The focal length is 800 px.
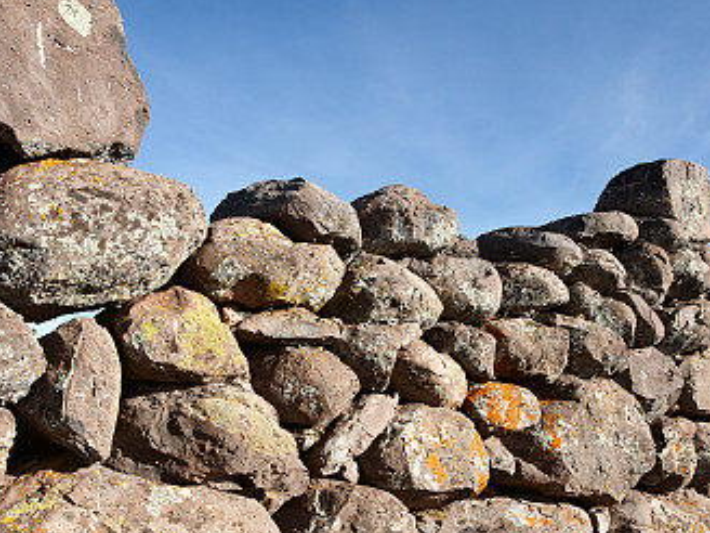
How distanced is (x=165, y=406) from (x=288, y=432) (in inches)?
27.8

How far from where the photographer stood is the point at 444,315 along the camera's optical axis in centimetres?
482

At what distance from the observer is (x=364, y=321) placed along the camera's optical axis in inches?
173

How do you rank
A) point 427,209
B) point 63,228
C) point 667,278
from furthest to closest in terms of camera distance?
point 667,278 > point 427,209 > point 63,228

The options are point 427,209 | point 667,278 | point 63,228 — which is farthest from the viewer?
point 667,278

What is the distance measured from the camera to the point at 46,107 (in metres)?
3.66

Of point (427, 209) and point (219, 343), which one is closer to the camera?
point (219, 343)

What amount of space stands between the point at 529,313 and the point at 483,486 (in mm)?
1336

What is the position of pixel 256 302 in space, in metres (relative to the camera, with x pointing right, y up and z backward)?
(-0.49, -0.19, -4.00)

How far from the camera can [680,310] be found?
6.01m

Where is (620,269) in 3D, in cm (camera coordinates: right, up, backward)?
(183, -4, -555)

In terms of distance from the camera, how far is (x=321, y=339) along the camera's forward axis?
161 inches

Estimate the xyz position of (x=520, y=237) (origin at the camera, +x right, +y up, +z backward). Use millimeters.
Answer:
(1117, 173, -5468)

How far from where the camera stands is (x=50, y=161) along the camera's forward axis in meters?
3.60

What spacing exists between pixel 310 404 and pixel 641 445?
2.47 meters

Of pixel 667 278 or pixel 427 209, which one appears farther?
pixel 667 278

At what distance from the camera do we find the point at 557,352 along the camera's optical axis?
5.00 meters

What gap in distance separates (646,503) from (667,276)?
170cm

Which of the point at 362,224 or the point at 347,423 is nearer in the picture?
the point at 347,423

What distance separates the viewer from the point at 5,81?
3.58 m

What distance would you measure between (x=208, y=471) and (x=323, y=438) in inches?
26.6

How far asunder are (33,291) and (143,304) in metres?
0.48

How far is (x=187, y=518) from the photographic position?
3.39 meters
